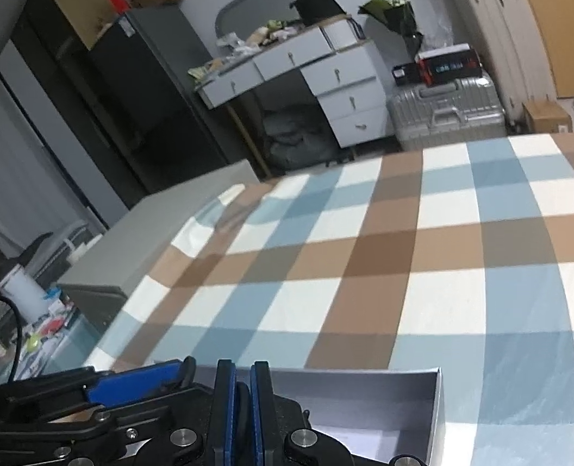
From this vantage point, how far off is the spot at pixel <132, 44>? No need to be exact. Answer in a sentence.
The spot at pixel <132, 44> appears at a camera distance of 1.6 m.
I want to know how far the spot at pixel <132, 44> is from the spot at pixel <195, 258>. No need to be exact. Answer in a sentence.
The distance from the spot at pixel <132, 44> to the spot at pixel <195, 258> is 1.8 m.
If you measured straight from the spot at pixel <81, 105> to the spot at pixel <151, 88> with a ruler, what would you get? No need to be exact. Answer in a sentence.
The estimated distance from the spot at pixel <151, 88> to the spot at pixel <81, 105> is 0.9 m.
